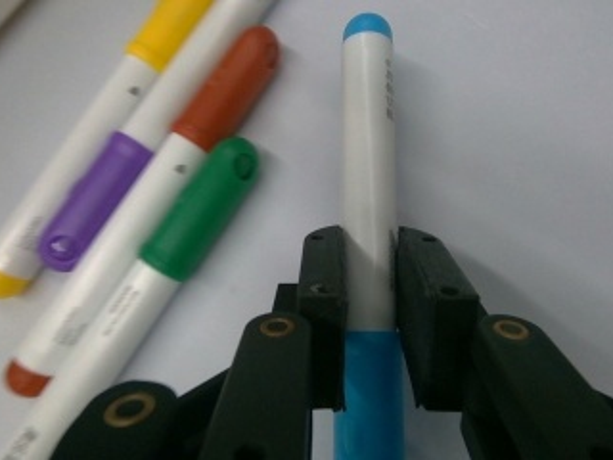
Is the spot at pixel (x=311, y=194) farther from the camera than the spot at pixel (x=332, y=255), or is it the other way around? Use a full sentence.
Measured from the camera, the farther of the spot at pixel (x=311, y=194) and the spot at pixel (x=332, y=255) is the spot at pixel (x=311, y=194).
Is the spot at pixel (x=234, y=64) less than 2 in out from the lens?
no
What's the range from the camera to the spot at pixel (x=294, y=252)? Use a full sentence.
Measured from the camera, the spot at pixel (x=294, y=252) is 5.2 in away.
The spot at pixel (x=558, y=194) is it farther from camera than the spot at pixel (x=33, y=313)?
no
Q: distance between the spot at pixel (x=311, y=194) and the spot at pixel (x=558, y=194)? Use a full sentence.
The direct distance between the spot at pixel (x=311, y=194) and the spot at pixel (x=558, y=194) works out to 3.0 in.
